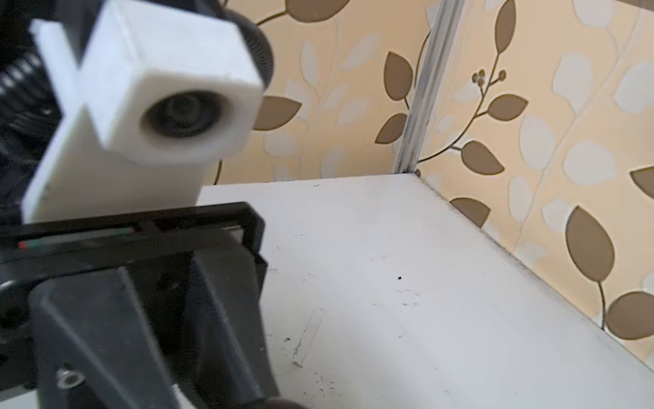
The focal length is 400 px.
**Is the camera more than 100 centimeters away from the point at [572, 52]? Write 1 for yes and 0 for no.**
0

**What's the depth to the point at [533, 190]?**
Approximately 65.7 centimeters.

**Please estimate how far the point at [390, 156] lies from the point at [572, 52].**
41.7 centimeters

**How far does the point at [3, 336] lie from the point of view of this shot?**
12.8 centimeters or so.

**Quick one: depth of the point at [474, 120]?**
Somewhere near 76.2 centimeters.

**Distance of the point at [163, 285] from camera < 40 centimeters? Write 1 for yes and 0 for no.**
1

